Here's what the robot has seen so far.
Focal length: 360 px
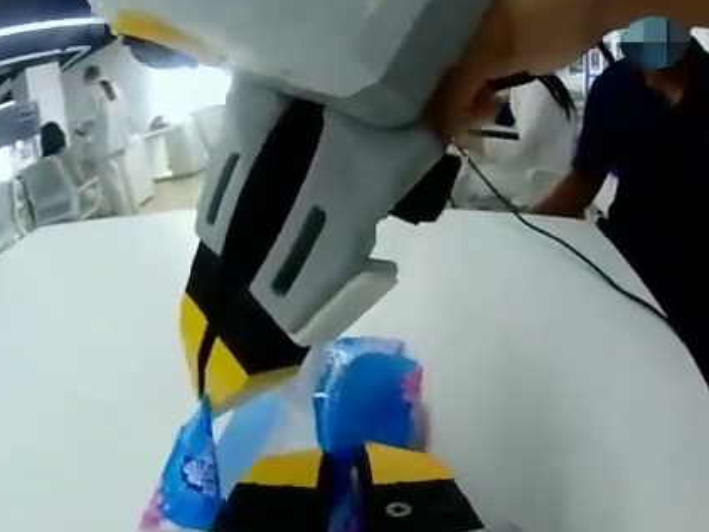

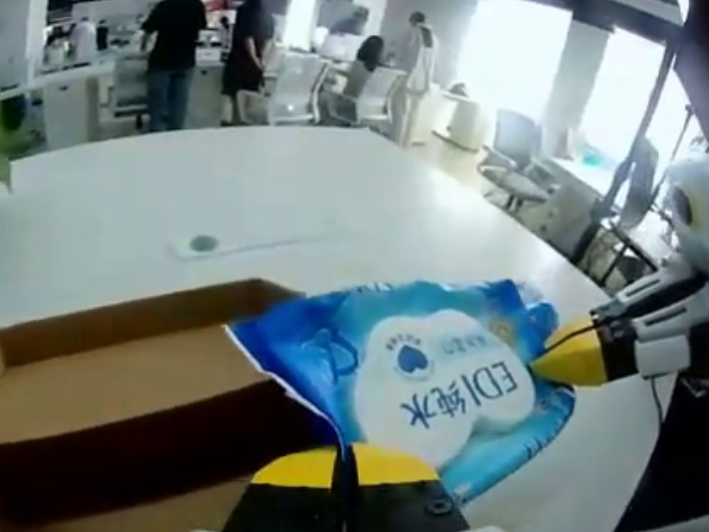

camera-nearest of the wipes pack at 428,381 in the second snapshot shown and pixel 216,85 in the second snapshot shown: the wipes pack at 428,381 in the second snapshot shown
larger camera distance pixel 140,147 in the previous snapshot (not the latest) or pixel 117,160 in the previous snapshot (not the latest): pixel 140,147 in the previous snapshot (not the latest)
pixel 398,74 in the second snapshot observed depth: 2.86m
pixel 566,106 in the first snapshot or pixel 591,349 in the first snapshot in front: pixel 591,349 in the first snapshot
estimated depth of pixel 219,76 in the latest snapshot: 2.42m
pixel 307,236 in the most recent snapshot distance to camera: 0.54m
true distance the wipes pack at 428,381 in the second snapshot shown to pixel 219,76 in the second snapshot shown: 2.98m
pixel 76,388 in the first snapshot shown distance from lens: 0.20m
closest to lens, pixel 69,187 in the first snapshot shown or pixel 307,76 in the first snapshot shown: pixel 307,76 in the first snapshot shown
